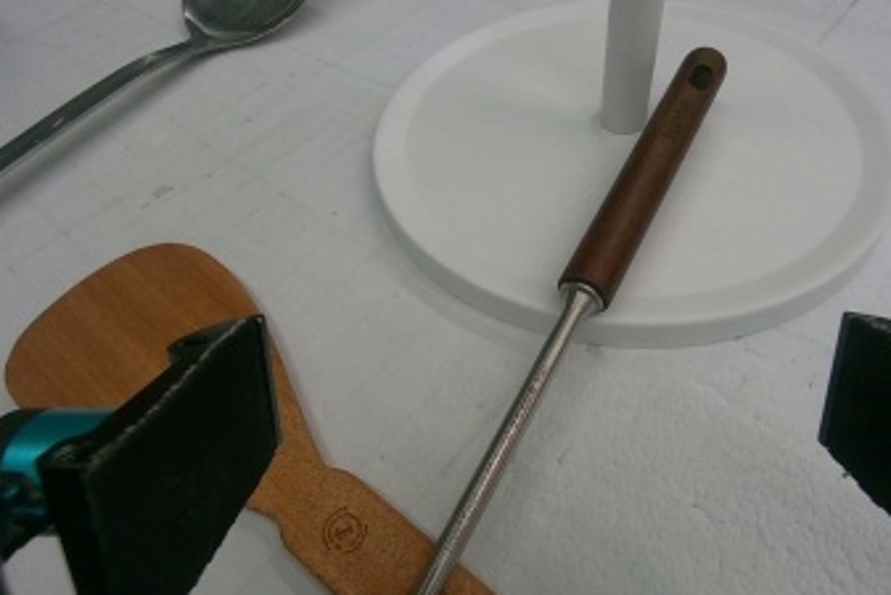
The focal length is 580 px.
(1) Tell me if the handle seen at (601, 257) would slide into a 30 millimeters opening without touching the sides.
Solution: Yes.
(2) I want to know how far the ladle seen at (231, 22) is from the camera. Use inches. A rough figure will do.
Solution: Approx. 12 inches.
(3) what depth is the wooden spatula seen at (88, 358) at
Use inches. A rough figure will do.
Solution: Approx. 7 inches.
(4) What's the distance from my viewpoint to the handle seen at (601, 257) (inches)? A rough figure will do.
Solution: Approx. 7 inches.
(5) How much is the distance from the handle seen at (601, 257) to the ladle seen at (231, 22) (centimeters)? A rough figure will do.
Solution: Approx. 27 centimeters.
